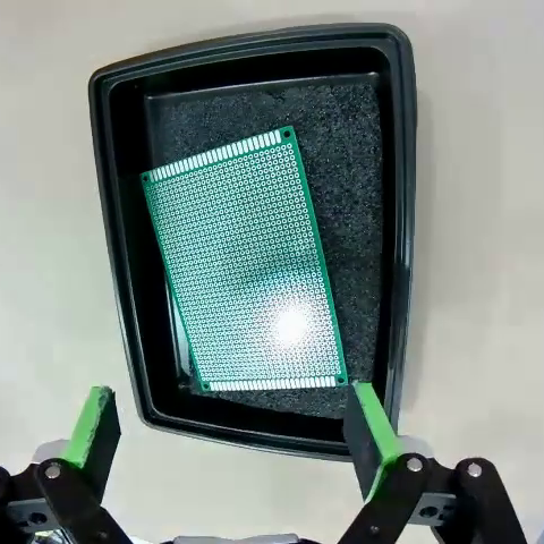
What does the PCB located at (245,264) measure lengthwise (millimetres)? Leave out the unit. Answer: 121
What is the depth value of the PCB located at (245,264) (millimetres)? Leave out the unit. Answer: 189
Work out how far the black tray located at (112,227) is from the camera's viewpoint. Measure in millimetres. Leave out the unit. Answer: 187
